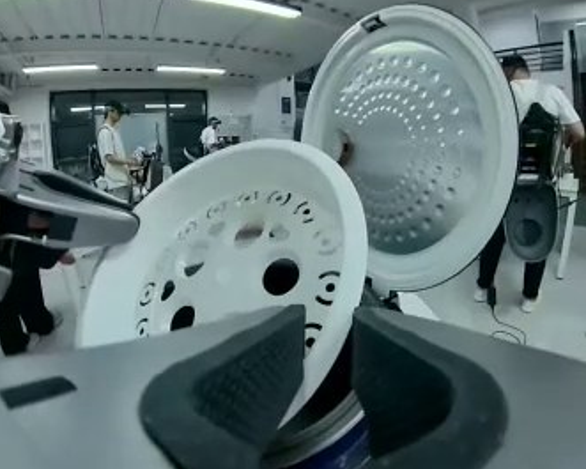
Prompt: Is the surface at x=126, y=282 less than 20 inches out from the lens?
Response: Yes

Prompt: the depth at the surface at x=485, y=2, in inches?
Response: 63.6

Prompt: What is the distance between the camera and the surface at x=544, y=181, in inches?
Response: 42.7

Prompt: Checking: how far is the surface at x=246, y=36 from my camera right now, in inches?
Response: 133.7

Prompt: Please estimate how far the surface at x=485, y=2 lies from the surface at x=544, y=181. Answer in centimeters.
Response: 217.8

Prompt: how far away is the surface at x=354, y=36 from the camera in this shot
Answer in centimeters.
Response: 22.1

